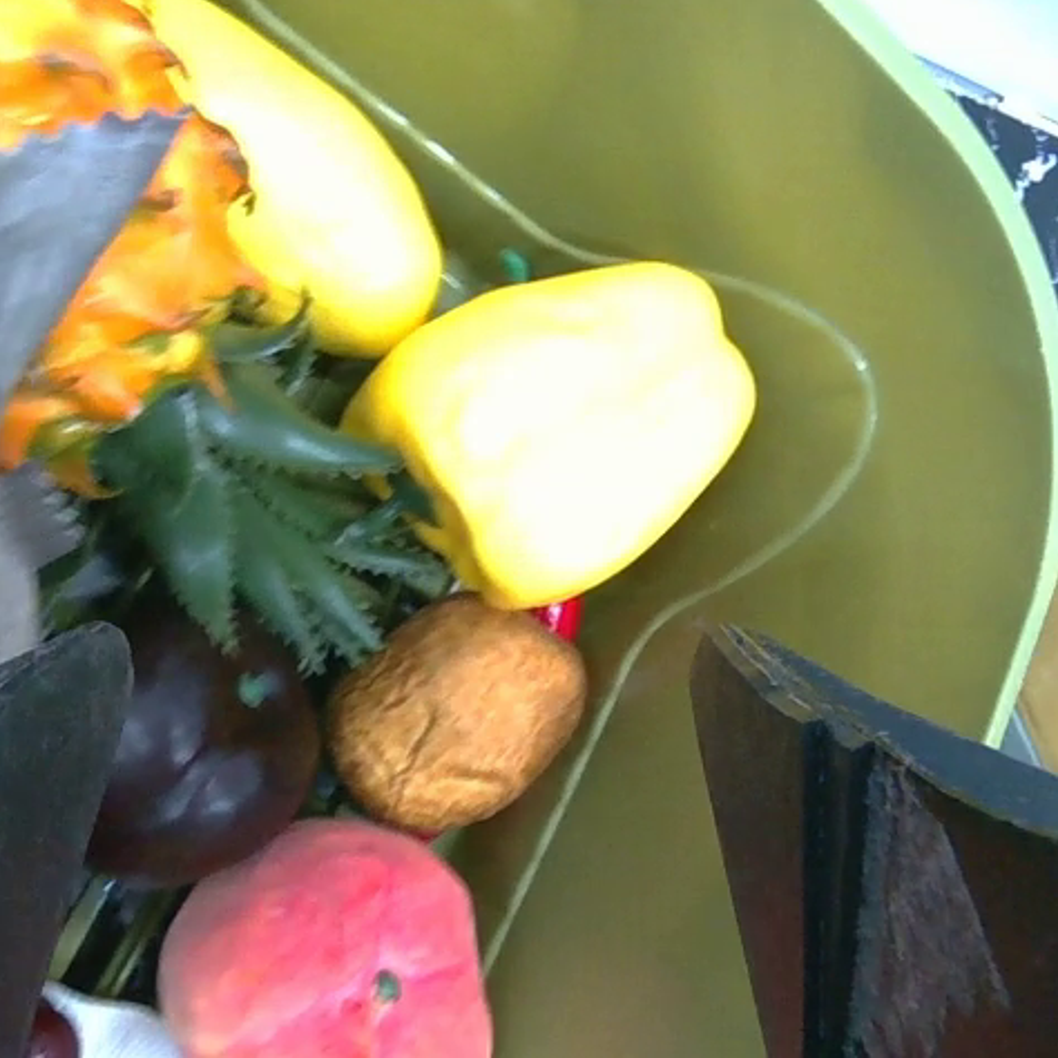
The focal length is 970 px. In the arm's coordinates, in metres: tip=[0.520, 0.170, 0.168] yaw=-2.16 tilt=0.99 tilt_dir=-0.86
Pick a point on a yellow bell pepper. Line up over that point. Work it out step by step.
Yellow bell pepper: pixel (561, 400)
Spot straight below the gripper: (280, 625)
Gap right in the picture ≈ 0.049 m
Gap up in the picture ≈ 0.049 m
Picture right, in the arm's axes = (cos(yaw), sin(yaw)) = (cos(-2.16), sin(-2.16)) = (-0.556, -0.831)
Picture up, in the arm's axes = (-sin(yaw), cos(yaw)) = (0.831, -0.556)
Move = gap right * picture right + gap up * picture up = 0.049 * (-0.556, -0.831) + 0.049 * (0.831, -0.556) = (0.013, -0.068) m
Target = tip + move = (0.520, 0.170) + (0.013, -0.068) = (0.533, 0.102) m
Distance to move = sqrt(0.013^2 + (-0.068)^2) = 0.069 m
Lined up before moving (within 0.02 m)? 0.069 >= 0.02, so no
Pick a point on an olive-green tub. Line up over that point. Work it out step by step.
Olive-green tub: pixel (713, 130)
Spot straight below the gripper: (280, 625)
Gap right in the picture ≈ 0.080 m
Gap up in the picture ≈ 0.107 m
Picture right, in the arm's axes = (cos(yaw), sin(yaw)) = (cos(-2.16), sin(-2.16)) = (-0.556, -0.831)
Picture up, in the arm's axes = (-sin(yaw), cos(yaw)) = (0.831, -0.556)
Move = gap right * picture right + gap up * picture up = 0.080 * (-0.556, -0.831) + 0.107 * (0.831, -0.556) = (0.044, -0.126) m
Target = tip + move = (0.520, 0.170) + (0.044, -0.126) = (0.564, 0.044) m
Distance to move = sqrt(0.044^2 + (-0.126)^2) = 0.133 m
Lined up before moving (within 0.02 m)? 0.133 >= 0.02, so no
